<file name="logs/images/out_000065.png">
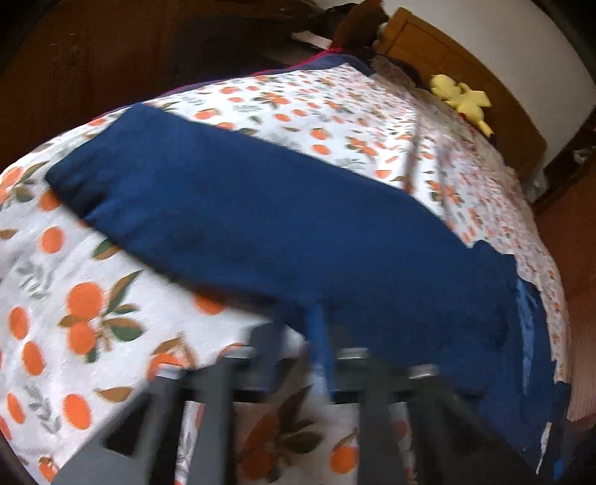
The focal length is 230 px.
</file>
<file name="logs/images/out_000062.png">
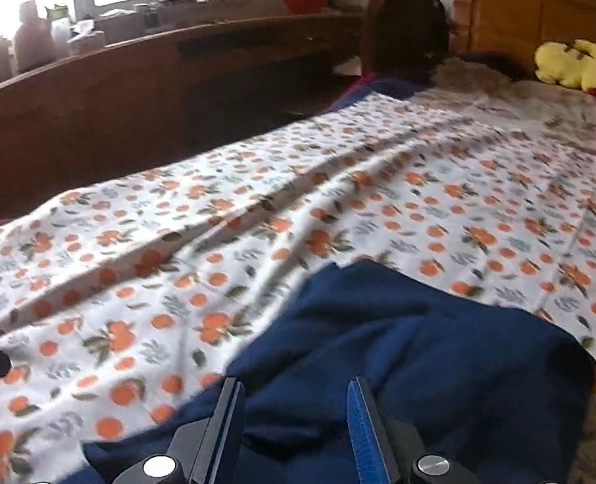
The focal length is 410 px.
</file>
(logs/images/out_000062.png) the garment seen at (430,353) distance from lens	0.276 m.
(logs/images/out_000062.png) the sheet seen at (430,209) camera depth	0.553 m.
